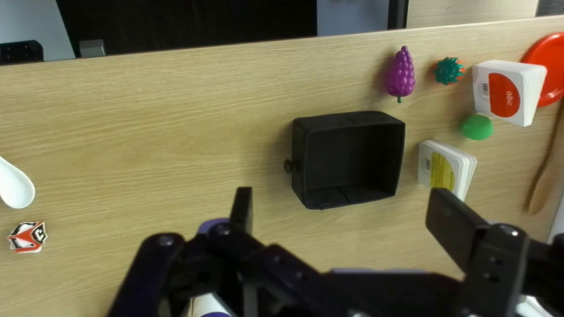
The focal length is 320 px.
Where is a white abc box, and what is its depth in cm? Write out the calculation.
Position in the image: (508, 82)
Endpoints: (496, 116), (512, 61)
Span in the image = sqrt((512 - 496)^2 + (116 - 61)^2) = 57 px
True span: about 9.3 cm
Distance = focal length * true span / span in the image = 320 * 9.3 / 57 = 52.2 cm
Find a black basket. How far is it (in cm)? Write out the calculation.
Position in the image: (343, 166)
Endpoints: (284, 165), (402, 154)
Span in the image = sqrt((402 - 284)^2 + (165 - 154)^2) = 119 px
True span: about 19.9 cm
Distance = focal length * true span / span in the image = 320 * 19.9 / 119 = 53.5 cm
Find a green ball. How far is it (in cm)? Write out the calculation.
Position in the image: (476, 124)
Endpoints: (477, 114), (477, 139)
Span in the image = 139 - 114 = 25 px
True span: about 4.7 cm
Distance = focal length * true span / span in the image = 320 * 4.7 / 25 = 60.2 cm
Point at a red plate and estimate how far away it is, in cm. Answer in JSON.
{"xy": [545, 54], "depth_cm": 59.8}
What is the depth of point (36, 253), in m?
0.509
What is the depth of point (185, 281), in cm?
11.1
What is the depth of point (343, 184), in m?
0.593
